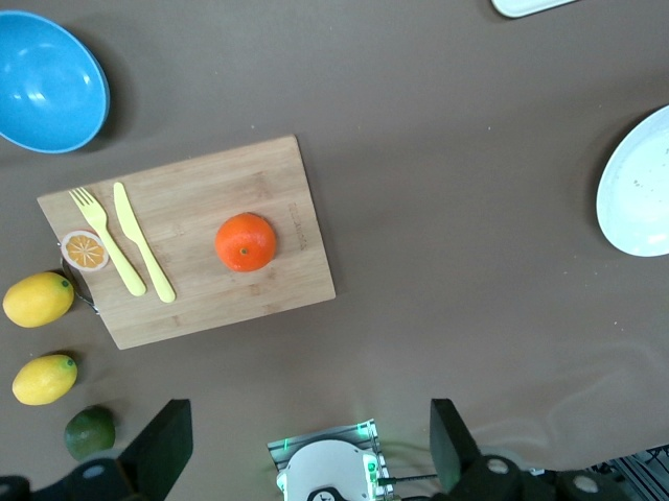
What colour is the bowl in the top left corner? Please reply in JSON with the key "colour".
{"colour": "blue"}

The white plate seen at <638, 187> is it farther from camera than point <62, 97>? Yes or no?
yes

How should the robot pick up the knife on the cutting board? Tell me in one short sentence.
Grip it gently by the handle and lift it straight up without bumping the fork beside it.

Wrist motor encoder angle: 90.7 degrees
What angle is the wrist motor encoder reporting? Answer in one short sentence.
The wrist motor encoder reports 90.7 degrees.

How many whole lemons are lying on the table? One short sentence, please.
There are two whole lemons on the table.

